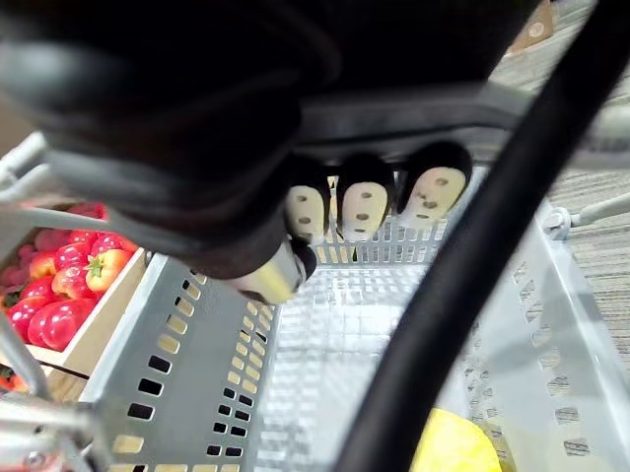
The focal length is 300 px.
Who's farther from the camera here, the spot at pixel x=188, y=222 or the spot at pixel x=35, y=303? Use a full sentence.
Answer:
Depth comparison of the spot at pixel x=188, y=222 and the spot at pixel x=35, y=303: the farther is the spot at pixel x=35, y=303.
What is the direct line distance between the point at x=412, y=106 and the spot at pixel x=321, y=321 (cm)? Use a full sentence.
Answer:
The spot at pixel x=321, y=321 lies at a distance from the point at x=412, y=106 of about 30.7 cm.
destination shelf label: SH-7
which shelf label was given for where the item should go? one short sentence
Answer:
the item should go to shelf SH-7.
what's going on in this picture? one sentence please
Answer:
a robot hand with black fingers and pale fingertip pads hovers over a grey plastic basket with something yellow in it, next to a crate of red produce.
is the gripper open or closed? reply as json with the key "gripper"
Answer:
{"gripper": "open"}
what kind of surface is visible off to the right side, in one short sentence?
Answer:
it's a greyish surface with a wood-grain look.
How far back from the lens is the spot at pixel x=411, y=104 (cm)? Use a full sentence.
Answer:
The distance between the lens and the spot at pixel x=411, y=104 is 6.7 cm.
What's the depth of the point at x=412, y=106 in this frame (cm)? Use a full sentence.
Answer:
From where the picture was taken, the point at x=412, y=106 is about 6.8 cm away.
